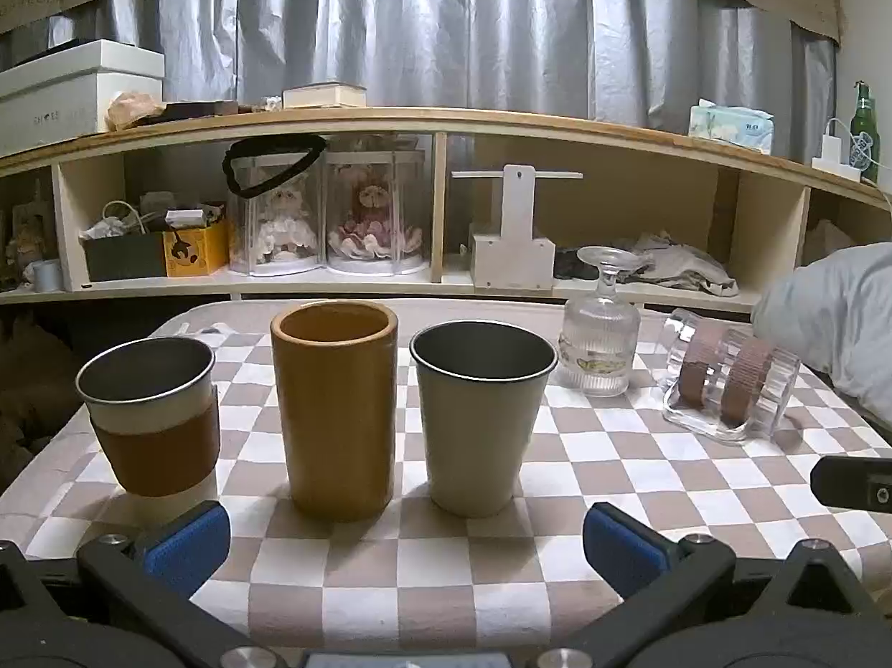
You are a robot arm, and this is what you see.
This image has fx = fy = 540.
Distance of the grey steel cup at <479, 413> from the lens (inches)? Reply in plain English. The camera is separated from the grey steel cup at <479, 413> by 11.1 inches.
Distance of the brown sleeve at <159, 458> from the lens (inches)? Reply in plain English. The camera is separated from the brown sleeve at <159, 458> by 10.6 inches.
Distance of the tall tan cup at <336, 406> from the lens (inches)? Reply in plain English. The camera is separated from the tall tan cup at <336, 406> by 11.2 inches.
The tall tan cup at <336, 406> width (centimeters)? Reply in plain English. The tall tan cup at <336, 406> is approximately 6.5 centimeters in width.
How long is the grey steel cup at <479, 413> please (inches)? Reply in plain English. The length of the grey steel cup at <479, 413> is about 4.7 inches.
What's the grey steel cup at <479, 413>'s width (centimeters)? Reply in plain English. The width of the grey steel cup at <479, 413> is 6.7 centimeters.
